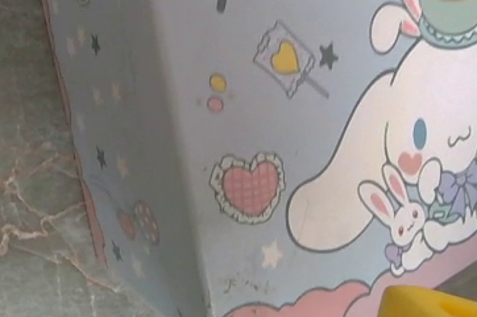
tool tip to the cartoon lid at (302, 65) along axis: 0.04 meters
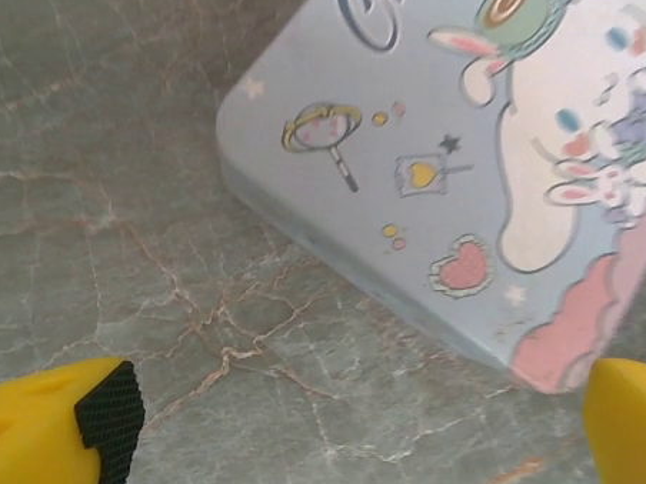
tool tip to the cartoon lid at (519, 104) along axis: 0.09 meters
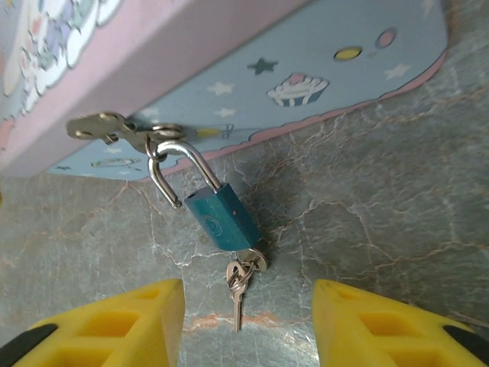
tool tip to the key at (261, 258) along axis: 0.03 meters
